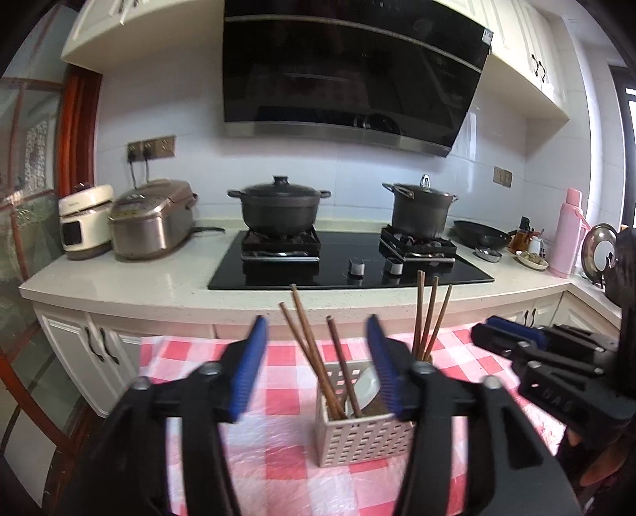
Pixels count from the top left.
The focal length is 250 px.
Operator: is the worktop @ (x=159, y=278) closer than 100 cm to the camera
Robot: yes
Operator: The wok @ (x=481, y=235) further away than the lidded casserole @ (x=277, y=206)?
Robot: yes
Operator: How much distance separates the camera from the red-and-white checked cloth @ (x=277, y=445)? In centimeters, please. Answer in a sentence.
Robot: From where the picture was taken, the red-and-white checked cloth @ (x=277, y=445) is about 27.6 cm away.
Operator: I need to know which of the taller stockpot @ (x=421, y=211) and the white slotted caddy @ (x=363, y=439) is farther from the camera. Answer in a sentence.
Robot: Of the taller stockpot @ (x=421, y=211) and the white slotted caddy @ (x=363, y=439), the one with the larger depth is the taller stockpot.
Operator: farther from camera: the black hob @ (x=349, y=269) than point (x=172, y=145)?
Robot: no
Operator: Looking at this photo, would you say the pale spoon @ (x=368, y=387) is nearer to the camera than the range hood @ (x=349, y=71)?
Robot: yes
